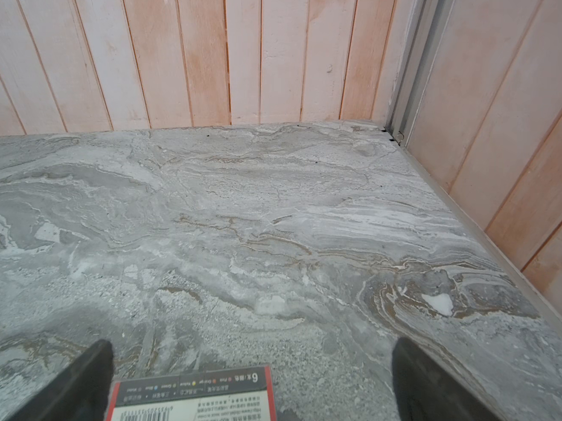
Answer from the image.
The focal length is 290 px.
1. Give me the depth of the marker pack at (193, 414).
159 mm
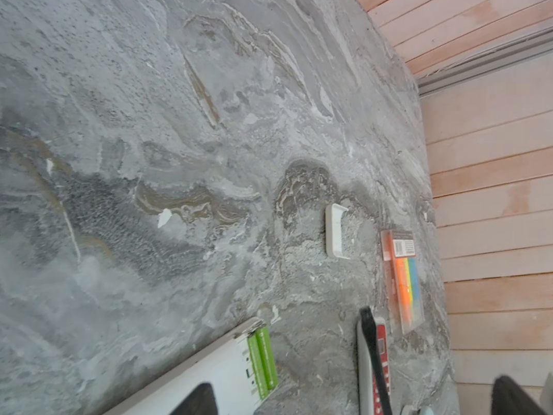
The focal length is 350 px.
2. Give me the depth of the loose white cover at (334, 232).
374 mm
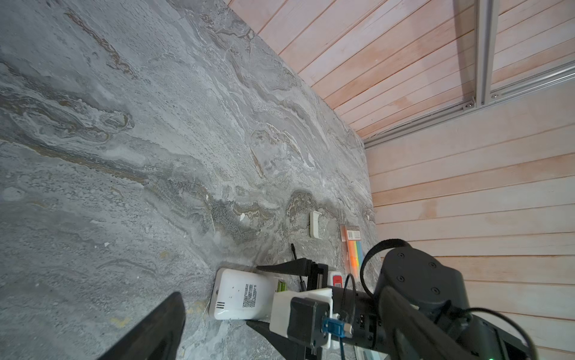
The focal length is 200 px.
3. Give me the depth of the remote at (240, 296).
260 mm
